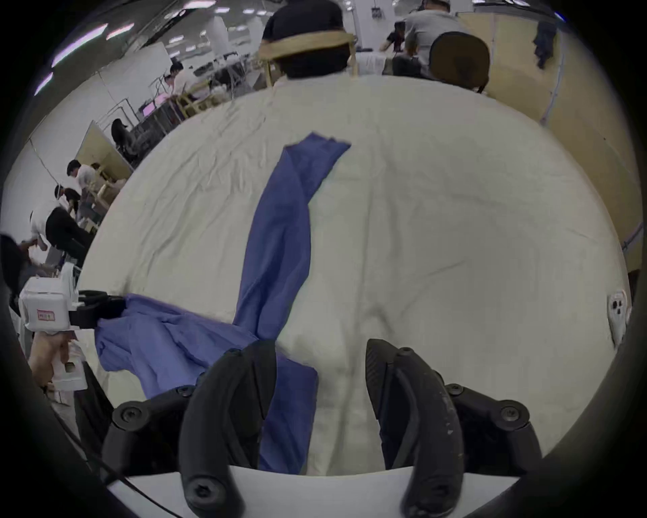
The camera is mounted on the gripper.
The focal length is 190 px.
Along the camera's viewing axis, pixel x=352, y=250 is 6.9 inches out.
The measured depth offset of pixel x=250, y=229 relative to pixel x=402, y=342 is 2.8 inches.
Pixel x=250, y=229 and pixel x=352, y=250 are 4.6 inches apart.
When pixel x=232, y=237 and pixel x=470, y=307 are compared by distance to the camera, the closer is pixel x=470, y=307.
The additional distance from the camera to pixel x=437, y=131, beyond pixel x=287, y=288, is 3.3 inches.
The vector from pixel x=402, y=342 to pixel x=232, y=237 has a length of 8.1 inches.
